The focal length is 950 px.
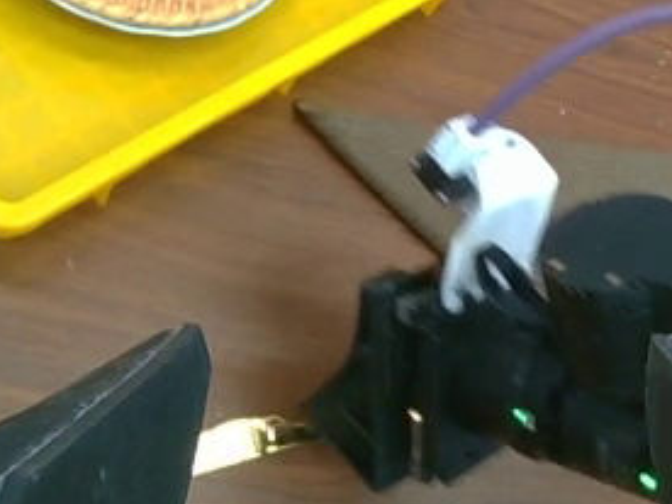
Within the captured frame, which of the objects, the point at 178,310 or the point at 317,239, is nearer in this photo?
the point at 178,310

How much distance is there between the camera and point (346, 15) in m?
0.595

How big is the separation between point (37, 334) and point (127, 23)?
0.160 m

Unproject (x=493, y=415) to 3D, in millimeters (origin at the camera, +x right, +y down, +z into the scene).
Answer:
(65, 67, 389)

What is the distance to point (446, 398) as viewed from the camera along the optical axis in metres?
0.404

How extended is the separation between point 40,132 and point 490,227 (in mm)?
246

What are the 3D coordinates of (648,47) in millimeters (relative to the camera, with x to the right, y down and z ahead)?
(238, -156, 691)

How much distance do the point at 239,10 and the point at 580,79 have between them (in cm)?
26.3

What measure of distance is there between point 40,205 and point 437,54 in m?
0.287

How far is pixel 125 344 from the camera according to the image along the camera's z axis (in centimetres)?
49.0

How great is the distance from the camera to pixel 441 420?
408mm

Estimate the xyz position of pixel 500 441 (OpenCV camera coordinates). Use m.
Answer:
(0.070, 0.080, 0.401)

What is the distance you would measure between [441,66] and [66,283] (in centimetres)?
27.2

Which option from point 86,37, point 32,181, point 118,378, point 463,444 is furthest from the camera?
point 86,37

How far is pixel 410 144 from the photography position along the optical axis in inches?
22.92

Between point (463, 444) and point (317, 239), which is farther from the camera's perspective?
point (317, 239)

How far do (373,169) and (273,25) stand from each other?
105mm

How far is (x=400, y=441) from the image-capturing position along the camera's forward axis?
429mm

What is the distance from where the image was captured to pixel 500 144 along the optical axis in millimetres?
399

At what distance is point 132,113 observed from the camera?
52.4cm

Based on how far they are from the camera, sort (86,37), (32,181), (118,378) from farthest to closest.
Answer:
(86,37), (32,181), (118,378)

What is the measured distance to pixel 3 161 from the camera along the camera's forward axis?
492 millimetres
